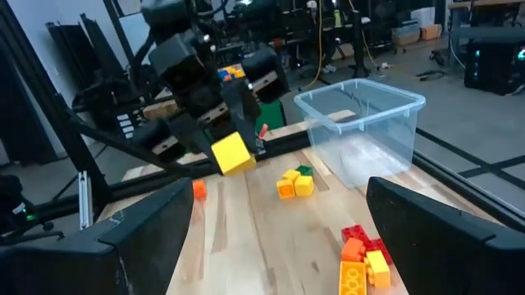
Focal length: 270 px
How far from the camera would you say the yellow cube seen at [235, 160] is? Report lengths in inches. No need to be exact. approx. 10 inches
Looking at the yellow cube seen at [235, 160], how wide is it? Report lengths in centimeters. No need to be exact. approx. 3 centimeters
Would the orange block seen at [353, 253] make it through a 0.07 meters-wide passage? yes
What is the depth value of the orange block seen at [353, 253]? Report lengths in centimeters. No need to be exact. approx. 36 centimeters
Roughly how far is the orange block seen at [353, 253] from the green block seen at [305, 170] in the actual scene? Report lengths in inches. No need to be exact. approx. 10 inches
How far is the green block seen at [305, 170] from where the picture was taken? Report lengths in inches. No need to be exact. approx. 23 inches
